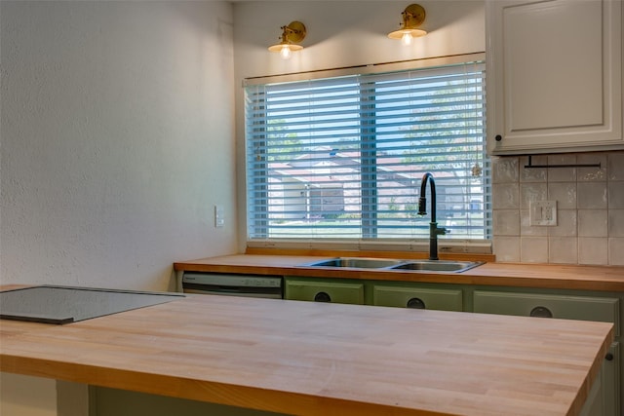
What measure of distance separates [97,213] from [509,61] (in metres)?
2.02

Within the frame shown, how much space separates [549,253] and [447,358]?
2003 mm

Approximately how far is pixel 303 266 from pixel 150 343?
1616 mm

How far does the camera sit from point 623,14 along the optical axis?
2426 millimetres

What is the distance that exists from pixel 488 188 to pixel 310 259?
1051 mm

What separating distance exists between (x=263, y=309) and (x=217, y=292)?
1.37 m

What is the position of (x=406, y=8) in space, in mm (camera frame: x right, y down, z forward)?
(522, -1110, 3195)

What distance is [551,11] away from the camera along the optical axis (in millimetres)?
2578

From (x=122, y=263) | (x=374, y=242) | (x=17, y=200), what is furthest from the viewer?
(x=374, y=242)

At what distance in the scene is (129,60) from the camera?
9.31 feet

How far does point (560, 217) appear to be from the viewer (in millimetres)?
2869

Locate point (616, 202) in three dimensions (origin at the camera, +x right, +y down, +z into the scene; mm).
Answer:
(1452, -28, 2742)

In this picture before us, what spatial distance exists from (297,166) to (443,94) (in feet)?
3.24

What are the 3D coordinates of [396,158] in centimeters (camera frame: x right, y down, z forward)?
(48, -29, 330)

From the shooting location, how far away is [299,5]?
351 cm

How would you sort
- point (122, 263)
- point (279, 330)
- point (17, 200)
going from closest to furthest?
point (279, 330), point (17, 200), point (122, 263)

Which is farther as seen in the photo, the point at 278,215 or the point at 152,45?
the point at 278,215

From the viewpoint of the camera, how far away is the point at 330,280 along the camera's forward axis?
2.75 m

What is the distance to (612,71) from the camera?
246 cm

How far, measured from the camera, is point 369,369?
1.05 metres

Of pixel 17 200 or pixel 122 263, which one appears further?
pixel 122 263

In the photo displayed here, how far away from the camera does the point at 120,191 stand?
2771 mm

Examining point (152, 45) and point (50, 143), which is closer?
point (50, 143)
